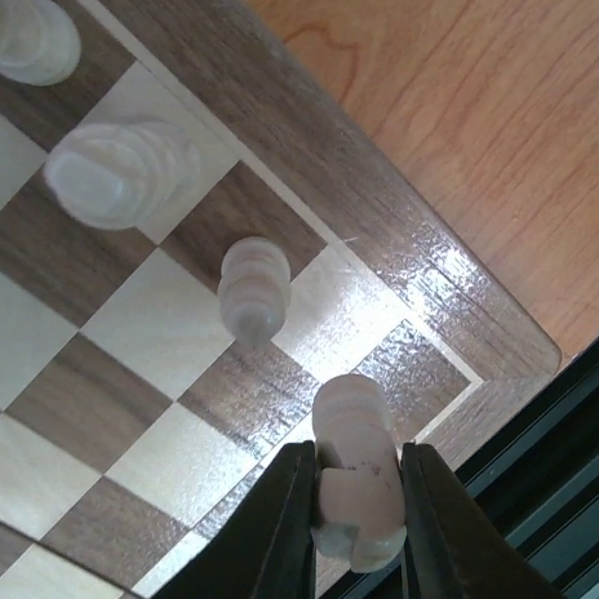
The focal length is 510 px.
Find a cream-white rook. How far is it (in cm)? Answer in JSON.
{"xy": [356, 467], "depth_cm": 8.7}
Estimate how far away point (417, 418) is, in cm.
15.3
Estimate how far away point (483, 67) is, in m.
0.15
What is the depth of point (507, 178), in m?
0.16
